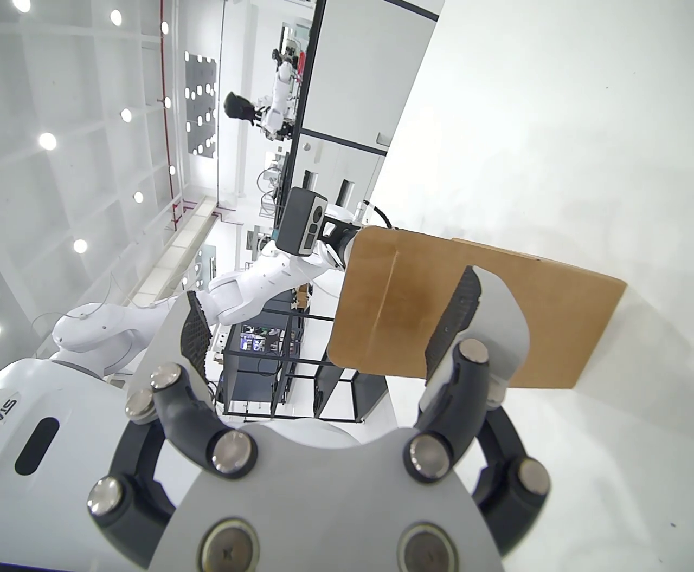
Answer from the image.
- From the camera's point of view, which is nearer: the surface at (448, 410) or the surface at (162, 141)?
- The surface at (448, 410).
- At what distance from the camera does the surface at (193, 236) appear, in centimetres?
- Approx. 582.0 cm.
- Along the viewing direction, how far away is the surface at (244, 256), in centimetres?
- Approx. 620.0 cm.
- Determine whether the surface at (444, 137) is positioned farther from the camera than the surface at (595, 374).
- Yes.
